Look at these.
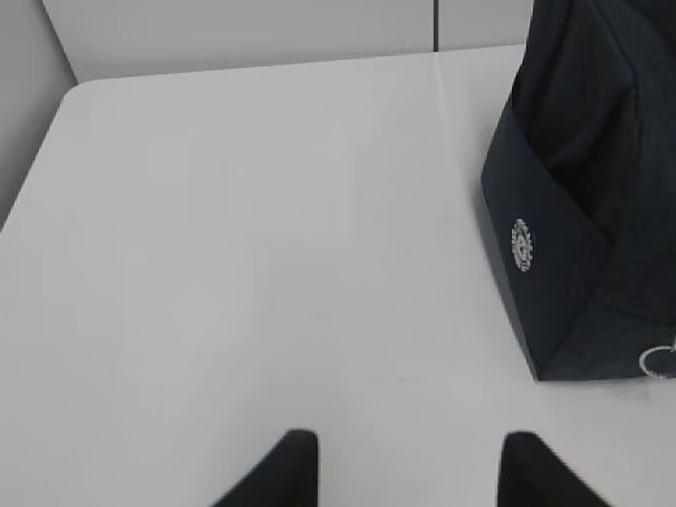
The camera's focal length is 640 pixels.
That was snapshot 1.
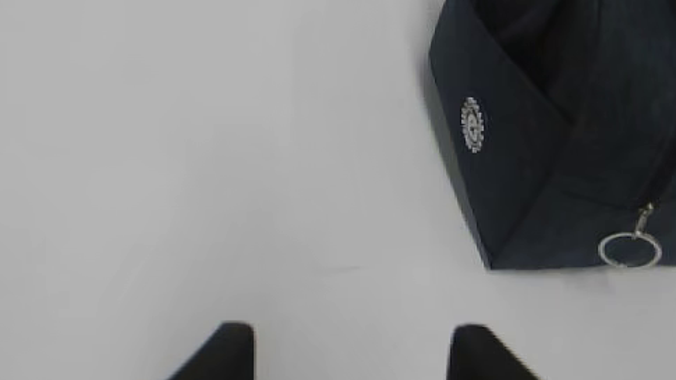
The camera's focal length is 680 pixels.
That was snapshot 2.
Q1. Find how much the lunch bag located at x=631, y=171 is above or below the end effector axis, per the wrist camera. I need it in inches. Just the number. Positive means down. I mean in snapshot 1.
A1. -0.8

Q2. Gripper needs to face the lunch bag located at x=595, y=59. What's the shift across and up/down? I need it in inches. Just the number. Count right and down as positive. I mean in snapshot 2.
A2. [+4.3, -0.6]

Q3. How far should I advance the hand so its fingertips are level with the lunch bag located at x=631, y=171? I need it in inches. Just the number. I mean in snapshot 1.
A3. 8.2

